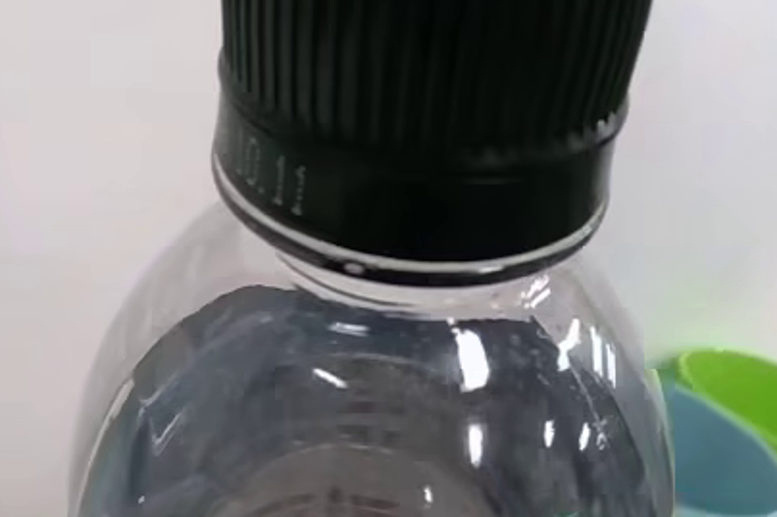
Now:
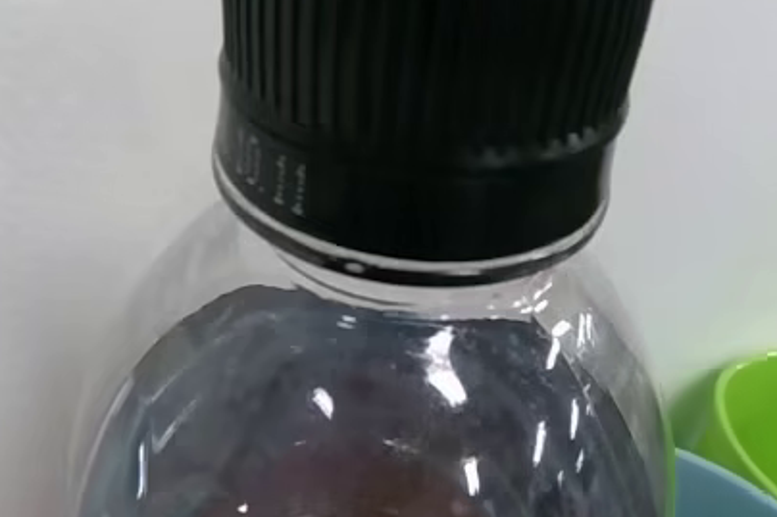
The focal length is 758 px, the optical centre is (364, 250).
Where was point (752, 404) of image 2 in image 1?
[700, 388]
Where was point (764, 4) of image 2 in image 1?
[701, 108]
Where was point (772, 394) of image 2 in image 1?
[714, 384]
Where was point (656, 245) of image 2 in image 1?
[637, 245]
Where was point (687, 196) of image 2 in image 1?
[656, 217]
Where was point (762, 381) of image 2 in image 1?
[707, 372]
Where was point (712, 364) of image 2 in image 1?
[672, 350]
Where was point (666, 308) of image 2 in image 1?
[642, 293]
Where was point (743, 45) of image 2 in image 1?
[689, 129]
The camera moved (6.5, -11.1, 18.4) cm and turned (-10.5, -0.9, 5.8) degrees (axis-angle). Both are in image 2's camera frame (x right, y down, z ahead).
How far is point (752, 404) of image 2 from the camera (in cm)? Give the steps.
Match in image 1: (700, 388)
Lens distortion: small
Without the rotation = (700, 388) rotated by (10.5, 0.9, -5.8) degrees = (715, 213)
Disparity in y = 213 - 404 = -191 px
Pixels from centre = 213 - 250 = -37 px
Depth = (focal length * move down - pixels from centre * move ahead) / disparity = (758 * (-11.1) - (-37) * 18.4) / (-191) = (-8413.8 - (-680.8)) / (-191) = -7733 / (-191) = 40.5 cm
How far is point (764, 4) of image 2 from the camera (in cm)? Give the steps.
Match in image 1: (701, 108)
Lens distortion: small
Without the rotation = (701, 108) rotated by (10.5, 0.9, -5.8) degrees = (711, -81)
Disparity in y = -81 - 4 = -85 px
Pixels from centre = -81 - 250 = -331 px
Depth = (focal length * move down - pixels from centre * move ahead) / disparity = (758 * (-11.1) - (-331) * 18.4) / (-85) = (-8413.8 - (-6090.4)) / (-85) = -2323.4 / (-85) = 27.3 cm
